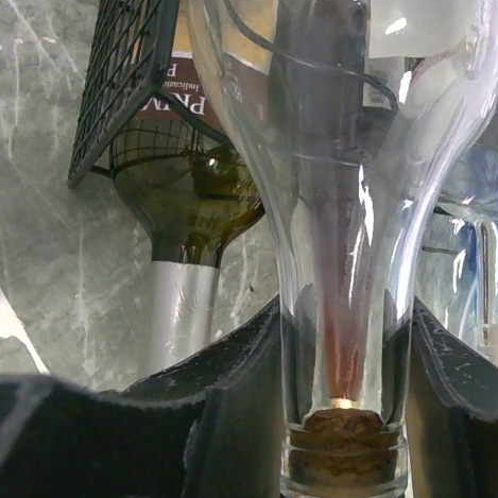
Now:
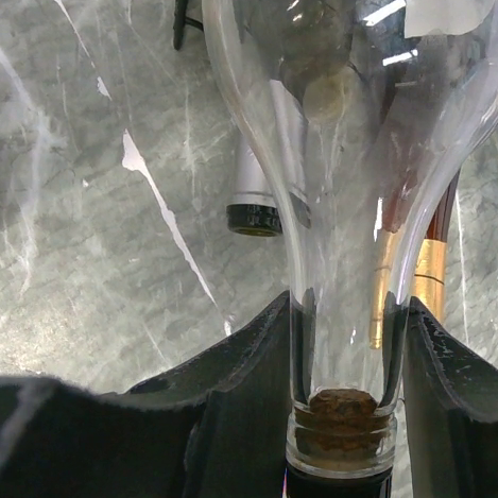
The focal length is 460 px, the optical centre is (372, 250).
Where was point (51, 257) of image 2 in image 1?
out of view
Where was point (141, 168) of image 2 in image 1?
[22, 337]
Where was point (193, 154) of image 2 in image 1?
[91, 311]
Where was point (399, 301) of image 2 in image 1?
moved
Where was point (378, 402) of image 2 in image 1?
moved
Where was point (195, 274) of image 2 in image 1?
hidden
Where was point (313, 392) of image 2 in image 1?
moved
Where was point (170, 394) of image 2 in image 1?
on the gripper
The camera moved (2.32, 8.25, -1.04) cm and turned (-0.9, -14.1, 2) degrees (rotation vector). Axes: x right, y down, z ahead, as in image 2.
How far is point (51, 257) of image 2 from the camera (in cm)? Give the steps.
In image 1: out of view, so can't triangulate
Estimated depth: about 22.0 cm
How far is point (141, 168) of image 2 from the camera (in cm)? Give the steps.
In image 1: (22, 337)
Lens distortion: too large to triangulate
Estimated depth: about 24.1 cm
